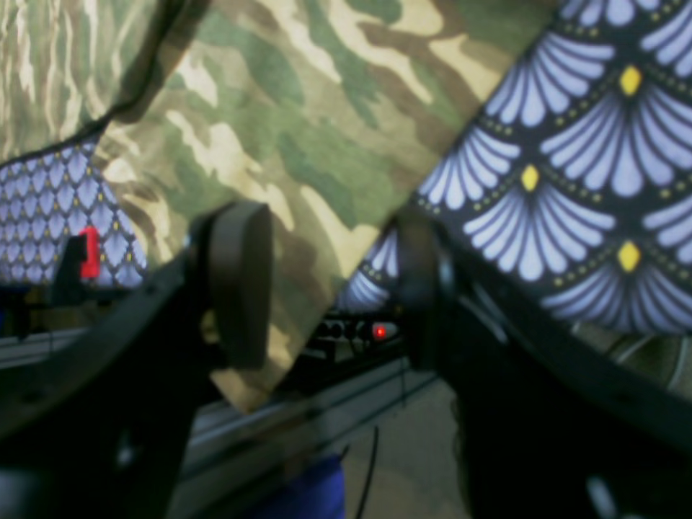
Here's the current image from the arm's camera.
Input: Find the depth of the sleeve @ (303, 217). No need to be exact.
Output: approx. 6 inches
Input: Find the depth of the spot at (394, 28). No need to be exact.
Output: approx. 5 inches
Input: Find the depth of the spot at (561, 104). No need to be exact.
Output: approx. 4 inches
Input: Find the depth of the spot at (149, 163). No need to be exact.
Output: approx. 8 inches
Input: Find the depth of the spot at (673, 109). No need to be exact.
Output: approx. 3 inches
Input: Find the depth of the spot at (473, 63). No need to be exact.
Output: approx. 4 inches
